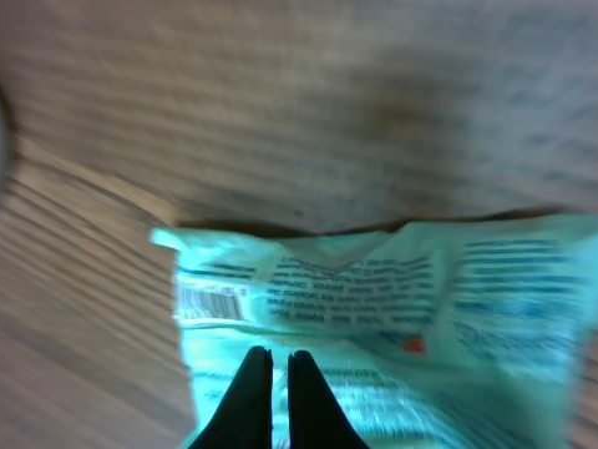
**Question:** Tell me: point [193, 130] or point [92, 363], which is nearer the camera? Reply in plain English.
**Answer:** It's point [193, 130].

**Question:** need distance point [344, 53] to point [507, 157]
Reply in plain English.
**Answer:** Looks like 2.1 inches.

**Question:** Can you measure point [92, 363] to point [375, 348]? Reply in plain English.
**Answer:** My estimate is 4.3 inches.

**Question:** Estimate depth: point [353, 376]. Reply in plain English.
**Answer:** The camera is 4.8 inches from point [353, 376].

